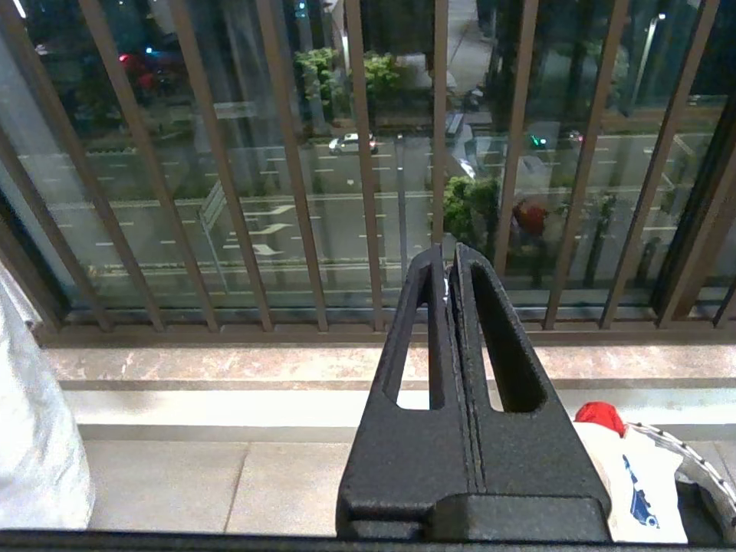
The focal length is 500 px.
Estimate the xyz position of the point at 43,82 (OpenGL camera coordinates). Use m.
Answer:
(-0.544, 0.325, -0.875)

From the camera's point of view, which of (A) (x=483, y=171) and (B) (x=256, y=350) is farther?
(B) (x=256, y=350)

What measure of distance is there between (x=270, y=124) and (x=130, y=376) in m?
0.736

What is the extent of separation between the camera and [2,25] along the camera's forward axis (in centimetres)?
82.4

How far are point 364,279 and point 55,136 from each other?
0.659 metres

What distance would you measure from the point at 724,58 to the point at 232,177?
87.1 cm

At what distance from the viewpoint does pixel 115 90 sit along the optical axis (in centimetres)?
87.5

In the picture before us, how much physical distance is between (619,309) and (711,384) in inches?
9.99

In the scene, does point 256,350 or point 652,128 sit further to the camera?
point 256,350

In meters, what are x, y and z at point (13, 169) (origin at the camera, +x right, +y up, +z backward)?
(-0.685, 0.206, -1.010)

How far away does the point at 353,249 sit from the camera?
43.24 inches

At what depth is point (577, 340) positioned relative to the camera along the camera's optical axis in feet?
3.719

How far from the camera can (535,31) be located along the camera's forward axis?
0.752 metres

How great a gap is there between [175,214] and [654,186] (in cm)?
93.9

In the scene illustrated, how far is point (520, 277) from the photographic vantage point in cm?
109.0

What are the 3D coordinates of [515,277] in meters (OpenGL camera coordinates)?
(0.330, -0.002, -1.093)

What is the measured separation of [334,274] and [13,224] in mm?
708

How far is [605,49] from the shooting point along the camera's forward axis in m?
0.751

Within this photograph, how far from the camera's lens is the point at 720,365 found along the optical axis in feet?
3.501

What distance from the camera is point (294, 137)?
3.008 ft

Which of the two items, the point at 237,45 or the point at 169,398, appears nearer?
the point at 237,45
